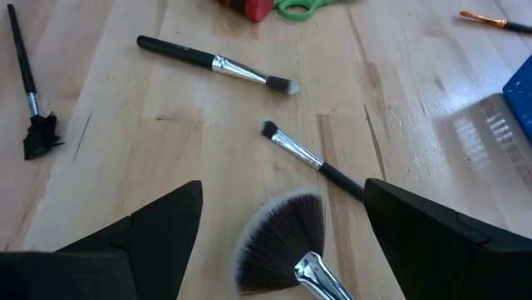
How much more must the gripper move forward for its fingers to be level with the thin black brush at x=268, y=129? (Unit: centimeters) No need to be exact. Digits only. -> 9
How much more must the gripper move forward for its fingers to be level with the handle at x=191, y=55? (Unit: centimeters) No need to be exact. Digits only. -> 13
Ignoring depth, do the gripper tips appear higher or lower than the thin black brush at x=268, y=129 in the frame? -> lower
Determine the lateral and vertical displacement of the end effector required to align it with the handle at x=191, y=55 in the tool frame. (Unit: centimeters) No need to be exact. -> left by 7 / up by 5
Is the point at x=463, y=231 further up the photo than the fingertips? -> no
